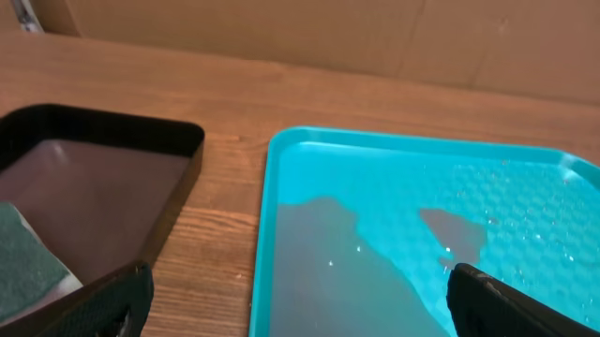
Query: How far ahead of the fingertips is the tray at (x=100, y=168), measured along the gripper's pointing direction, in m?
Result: 0.197 metres from the fingertips.
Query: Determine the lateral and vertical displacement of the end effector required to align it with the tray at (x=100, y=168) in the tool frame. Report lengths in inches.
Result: Go 7.8 inches to the left and 2.3 inches down.
